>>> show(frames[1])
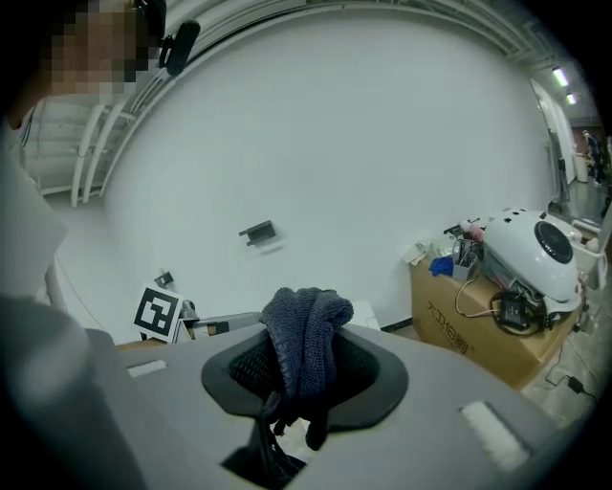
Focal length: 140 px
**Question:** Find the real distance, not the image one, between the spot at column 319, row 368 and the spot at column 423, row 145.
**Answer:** I get 1.032 m.

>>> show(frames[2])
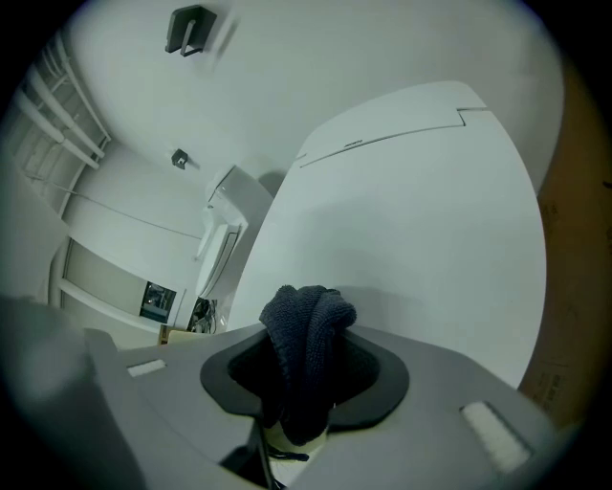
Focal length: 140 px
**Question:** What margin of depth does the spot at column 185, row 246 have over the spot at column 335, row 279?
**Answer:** 1.723 m.

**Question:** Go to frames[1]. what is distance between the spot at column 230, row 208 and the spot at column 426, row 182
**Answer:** Close to 1.162 m.

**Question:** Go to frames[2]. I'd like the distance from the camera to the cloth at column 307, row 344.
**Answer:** I'd say 0.076 m.

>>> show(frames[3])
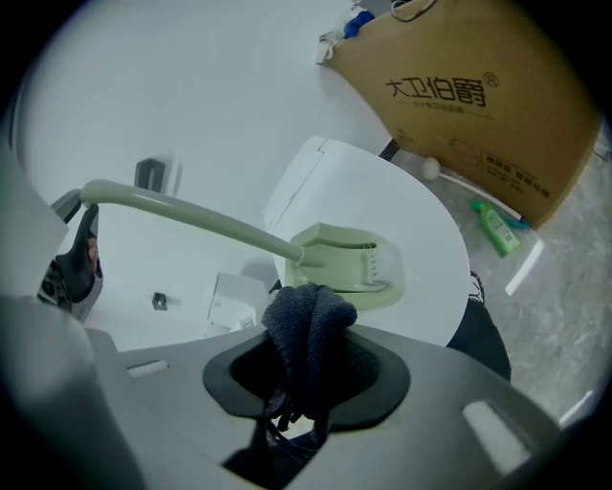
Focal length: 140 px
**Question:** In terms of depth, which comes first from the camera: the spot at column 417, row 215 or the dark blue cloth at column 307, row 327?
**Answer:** The dark blue cloth at column 307, row 327, it seems.

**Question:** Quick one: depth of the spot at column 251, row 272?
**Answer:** Roughly 1.092 m from the viewpoint.

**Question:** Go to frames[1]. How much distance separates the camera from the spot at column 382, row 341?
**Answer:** The depth is 0.066 m.

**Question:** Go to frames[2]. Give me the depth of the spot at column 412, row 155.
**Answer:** It's 0.124 m away.

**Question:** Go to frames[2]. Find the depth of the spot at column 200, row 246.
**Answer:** Roughly 1.533 m.

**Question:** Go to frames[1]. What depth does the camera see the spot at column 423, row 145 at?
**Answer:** Somewhere near 0.569 m.

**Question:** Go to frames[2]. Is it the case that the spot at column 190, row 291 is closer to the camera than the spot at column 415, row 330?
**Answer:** No.

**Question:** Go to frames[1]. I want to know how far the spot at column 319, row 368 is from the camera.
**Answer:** About 0.070 m from the camera.

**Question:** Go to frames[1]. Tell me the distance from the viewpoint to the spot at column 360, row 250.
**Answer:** It's 0.811 m away.

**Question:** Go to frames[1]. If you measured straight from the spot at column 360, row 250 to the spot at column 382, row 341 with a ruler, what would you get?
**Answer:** About 0.796 m, straight-line.

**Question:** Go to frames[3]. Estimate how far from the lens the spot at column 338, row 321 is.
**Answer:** Looks like 0.082 m.

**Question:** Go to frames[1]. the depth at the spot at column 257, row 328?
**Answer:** About 0.084 m.

